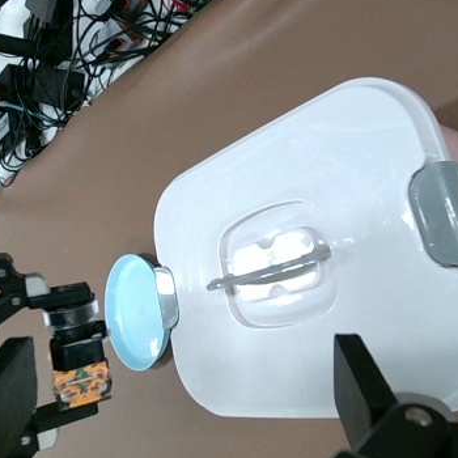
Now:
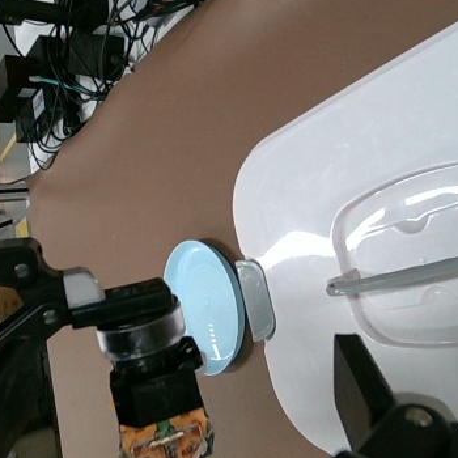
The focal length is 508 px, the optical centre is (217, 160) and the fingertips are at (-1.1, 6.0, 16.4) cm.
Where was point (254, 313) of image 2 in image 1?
[165, 307]
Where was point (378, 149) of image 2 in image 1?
[248, 189]
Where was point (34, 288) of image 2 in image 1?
[8, 284]
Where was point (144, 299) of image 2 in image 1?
[74, 293]
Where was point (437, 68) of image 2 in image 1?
[284, 137]
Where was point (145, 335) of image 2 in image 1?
[73, 315]
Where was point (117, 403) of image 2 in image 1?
[53, 358]
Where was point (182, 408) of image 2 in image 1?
[92, 361]
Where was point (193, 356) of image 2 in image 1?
[102, 331]
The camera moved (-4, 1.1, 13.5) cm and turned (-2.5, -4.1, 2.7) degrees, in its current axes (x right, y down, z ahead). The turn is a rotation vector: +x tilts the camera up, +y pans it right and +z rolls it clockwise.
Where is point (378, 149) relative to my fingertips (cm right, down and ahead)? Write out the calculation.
In image 1: (248, 189)
Lens distortion: small
With the camera's turn undone = (248, 189) rotated by (2.5, 4.1, -2.7) degrees = (285, 165)
Disparity in x = 285 - 378 = -93 px
Pixels from centre = 285 - 217 = 68 px
Depth = (focal length * move right - pixels from centre * move ahead) / disparity = (508 * (-4) - 68 * 13.5) / (-93) = (-2032 - 918) / (-93) = -2950 / (-93) = 31.7 cm
Right of the camera = (x - centre x) * depth / focal length = (378 - 217) * 31.7 / 508 = 10.0 cm
Down from the camera = (y - centre y) * depth / focal length = (149 - 160) * 31.7 / 508 = -0.7 cm
Offset = (right, down, depth) - fingertips = (10.0, -0.7, 31.7) - (-1.1, 6.0, 16.4) = (11.1, -6.7, 15.3) cm
Between the fingers? no
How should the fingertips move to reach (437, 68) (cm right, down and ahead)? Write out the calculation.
In image 1: (284, 137)
Lens distortion: small
With the camera's turn undone = (284, 137) rotated by (2.5, 4.1, -2.7) degrees = (320, 110)
Disparity in x = 320 - 437 = -117 px
Pixels from centre = 320 - 217 = 103 px
Depth = (focal length * move right - pixels from centre * move ahead) / disparity = (508 * (-4) - 103 * 13.5) / (-117) = (-2032 - 1390.5) / (-117) = -3422.5 / (-117) = 29.3 cm
Right of the camera = (x - centre x) * depth / focal length = (437 - 217) * 29.3 / 508 = 12.7 cm
Down from the camera = (y - centre y) * depth / focal length = (68 - 160) * 29.3 / 508 = -5.3 cm
Offset = (right, down, depth) - fingertips = (12.7, -5.3, 29.3) - (-1.1, 6.0, 16.4) = (13.8, -11.3, 12.9) cm
Between the fingers? no
